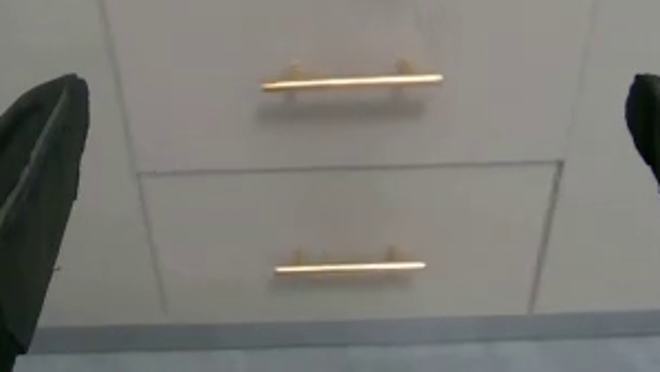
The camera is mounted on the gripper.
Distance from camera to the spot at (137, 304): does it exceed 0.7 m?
yes
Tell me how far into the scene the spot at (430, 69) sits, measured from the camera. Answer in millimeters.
around 636 mm
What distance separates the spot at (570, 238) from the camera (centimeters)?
around 79.5 cm
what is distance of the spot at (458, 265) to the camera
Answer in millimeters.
around 817 mm
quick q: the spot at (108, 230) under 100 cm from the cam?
yes
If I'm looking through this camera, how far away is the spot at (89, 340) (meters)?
around 0.872 m
